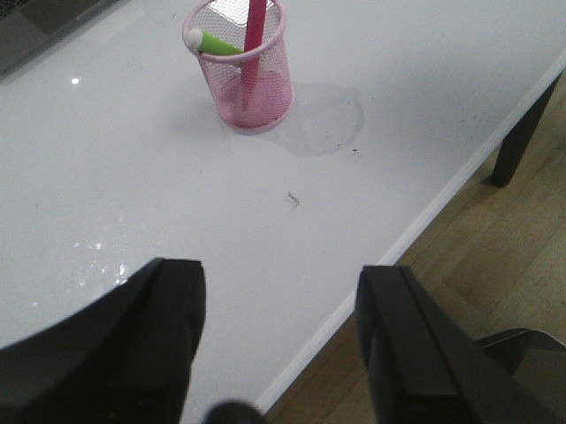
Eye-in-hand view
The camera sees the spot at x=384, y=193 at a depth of 37.5 cm.
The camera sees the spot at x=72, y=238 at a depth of 39.9 cm.
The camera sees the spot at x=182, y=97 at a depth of 46.7 cm.
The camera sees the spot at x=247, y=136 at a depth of 42.8 cm.
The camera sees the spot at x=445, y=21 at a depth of 46.3 cm.
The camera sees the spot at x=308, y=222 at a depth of 37.3 cm.
